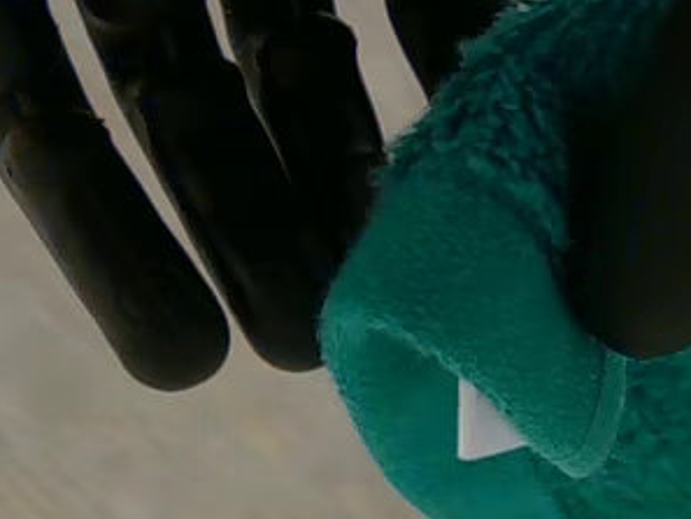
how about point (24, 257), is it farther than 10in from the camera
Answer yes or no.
Yes.
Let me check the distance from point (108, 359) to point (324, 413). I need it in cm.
Roughly 15.7cm.
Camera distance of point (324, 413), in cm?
Maybe 66.8cm.
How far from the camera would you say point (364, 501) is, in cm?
Point (364, 501) sits about 67.4cm away.
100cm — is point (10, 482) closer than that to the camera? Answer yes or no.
Yes.
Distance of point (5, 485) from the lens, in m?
0.630m.
